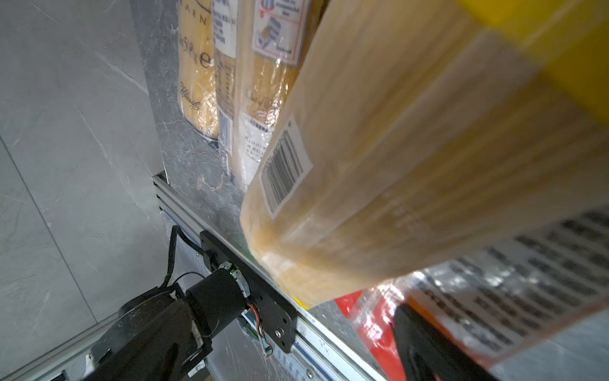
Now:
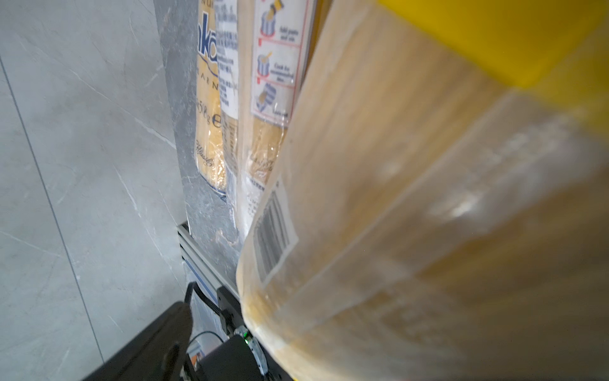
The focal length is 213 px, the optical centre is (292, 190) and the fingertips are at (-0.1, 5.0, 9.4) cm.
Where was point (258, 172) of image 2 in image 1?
[259, 112]
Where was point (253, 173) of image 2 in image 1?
[252, 113]
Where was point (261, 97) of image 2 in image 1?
[265, 33]
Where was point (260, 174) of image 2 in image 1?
[260, 114]
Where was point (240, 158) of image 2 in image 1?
[237, 100]
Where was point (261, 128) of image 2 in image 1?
[263, 66]
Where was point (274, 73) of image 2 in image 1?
[279, 6]
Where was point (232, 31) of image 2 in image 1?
out of view
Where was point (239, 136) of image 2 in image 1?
[237, 76]
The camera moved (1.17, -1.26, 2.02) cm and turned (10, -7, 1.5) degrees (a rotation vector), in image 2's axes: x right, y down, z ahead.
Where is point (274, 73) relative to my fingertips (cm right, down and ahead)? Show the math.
Same point in image 1: (279, 6)
Lens distortion: small
Without the rotation = (279, 6) rotated by (-10, 7, -1.5) degrees = (301, 63)
Disparity in x = 301 - 274 = 27 px
Pixels from centre = 301 - 292 = 9 px
Depth = (focal length * move right - pixels from centre * move ahead) / disparity = (213 * 1.17 - 9 * 2.02) / 27 = (249.21 - 18.18) / 27 = 231.03 / 27 = 8.6 cm
Right of the camera ~ -0.7 cm
Down from the camera ~ -4.4 cm
Offset = (right, down, depth) - fingertips = (-0.7, -4.4, 8.6) - (-0.1, 5.0, 9.4) = (-0.6, -9.4, -0.8) cm
Between the fingers? no
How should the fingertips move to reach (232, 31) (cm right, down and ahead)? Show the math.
Same point in image 1: out of view, so can't triangulate
Depth by eye ~ 10.4 cm
Right of the camera ~ -2.9 cm
Down from the camera ~ -7.3 cm
Offset = (right, down, depth) - fingertips = (-2.9, -7.3, 10.4) - (-0.1, 5.0, 9.4) = (-2.8, -12.3, 1.0) cm
Between the fingers? no
